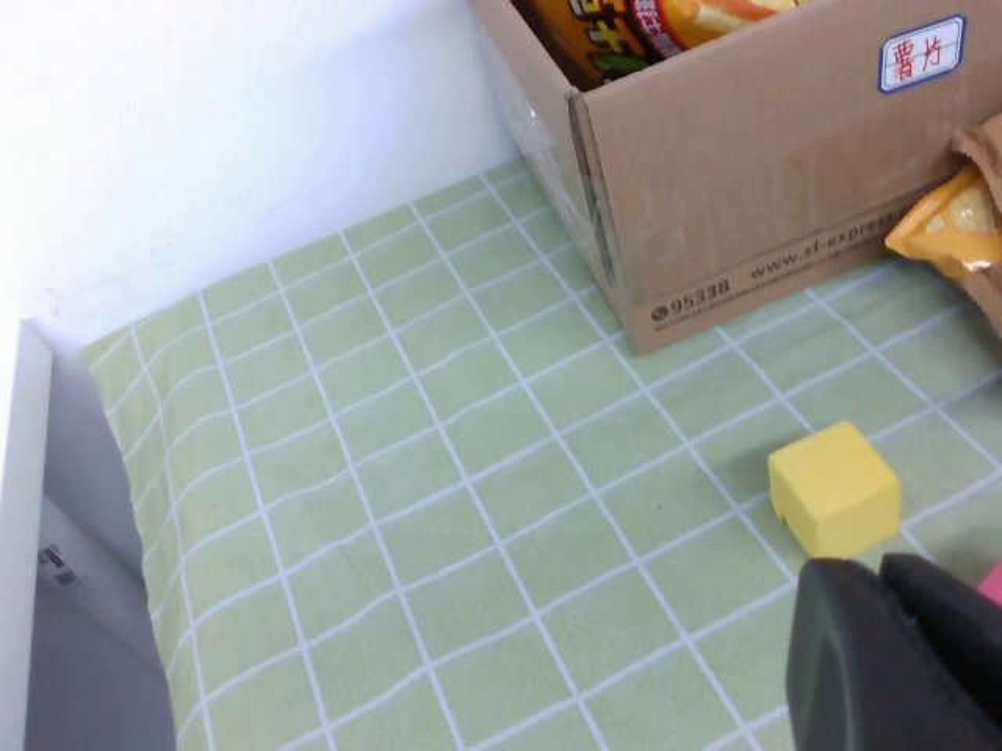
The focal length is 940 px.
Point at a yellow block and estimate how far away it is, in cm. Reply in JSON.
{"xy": [836, 487], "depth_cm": 37.2}
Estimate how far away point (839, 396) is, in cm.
44.7
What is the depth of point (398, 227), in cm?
63.2
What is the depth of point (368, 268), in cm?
61.0
